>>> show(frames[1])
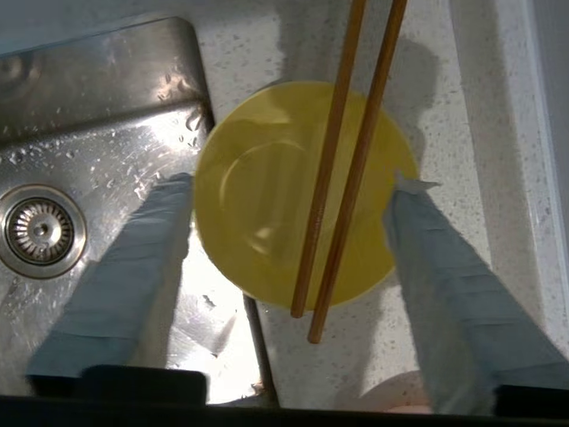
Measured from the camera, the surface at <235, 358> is 18.9 inches away.
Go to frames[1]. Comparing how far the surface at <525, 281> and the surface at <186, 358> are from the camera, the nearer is the surface at <525, 281>.
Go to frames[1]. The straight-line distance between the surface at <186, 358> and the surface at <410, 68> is 16.2 inches.
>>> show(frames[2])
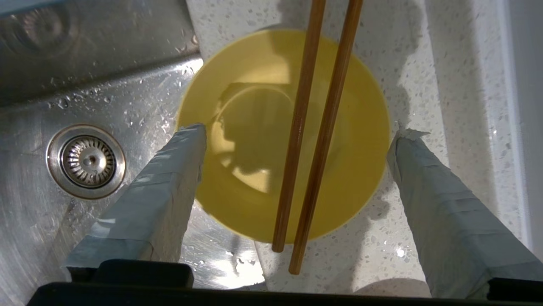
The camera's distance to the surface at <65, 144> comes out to 16.6 inches.
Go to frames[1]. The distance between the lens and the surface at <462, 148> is 10.5 inches.
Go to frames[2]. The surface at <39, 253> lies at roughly 17.6 inches from the camera.
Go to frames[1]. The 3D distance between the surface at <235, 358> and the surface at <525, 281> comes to 13.5 inches.
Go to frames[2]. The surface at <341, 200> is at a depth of 7.3 inches.
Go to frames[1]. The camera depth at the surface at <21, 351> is 18.2 inches.
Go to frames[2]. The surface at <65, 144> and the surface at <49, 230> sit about 5.8 inches from each other.
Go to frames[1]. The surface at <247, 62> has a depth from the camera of 10.2 inches.
